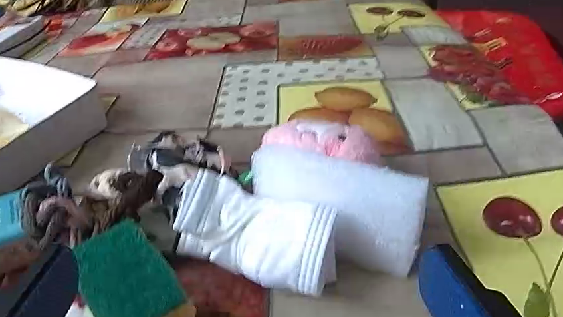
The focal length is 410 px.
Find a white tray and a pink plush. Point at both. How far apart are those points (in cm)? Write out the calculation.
White tray: pixel (40, 130), depth ≈ 28.4 cm
Pink plush: pixel (322, 138), depth ≈ 22.8 cm
Difference across the image ≈ 20.0 cm
Depth difference = 28.4 - 22.8 = 5.6 cm
Straight-line distance = √(difference across the image² + depth difference²) = √(20.0² + 5.6²) = 20.8 cm
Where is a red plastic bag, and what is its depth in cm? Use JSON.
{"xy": [518, 62], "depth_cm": 57.9}
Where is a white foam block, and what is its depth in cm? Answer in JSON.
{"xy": [358, 202], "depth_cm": 18.1}
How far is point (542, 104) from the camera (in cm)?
49.0
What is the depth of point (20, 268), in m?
0.21
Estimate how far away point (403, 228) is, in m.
0.17
